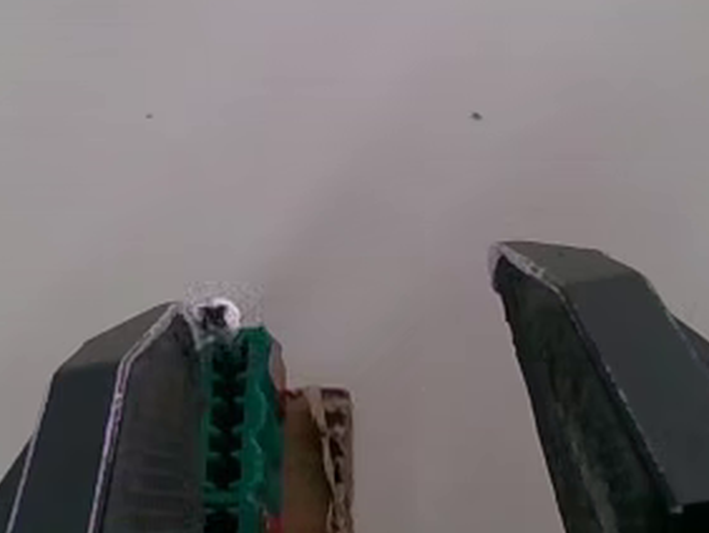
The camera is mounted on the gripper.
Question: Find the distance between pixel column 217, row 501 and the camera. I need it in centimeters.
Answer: 10.0

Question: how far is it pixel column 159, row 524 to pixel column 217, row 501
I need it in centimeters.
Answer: 2.8

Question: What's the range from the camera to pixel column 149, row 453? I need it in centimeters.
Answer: 7.5

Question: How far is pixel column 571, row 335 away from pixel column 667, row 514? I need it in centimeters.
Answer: 1.8

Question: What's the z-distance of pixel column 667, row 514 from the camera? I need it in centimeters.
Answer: 6.3

